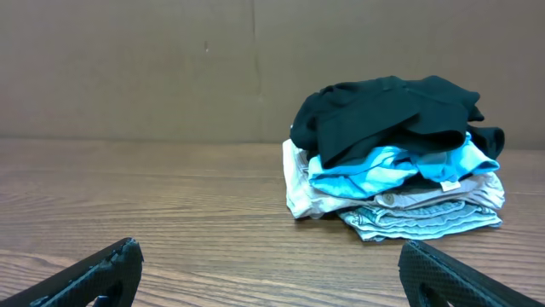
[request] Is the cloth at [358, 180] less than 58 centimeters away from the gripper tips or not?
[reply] yes
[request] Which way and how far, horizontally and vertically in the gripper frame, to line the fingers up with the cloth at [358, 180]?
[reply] 10.7 centimeters right, 9.9 centimeters down
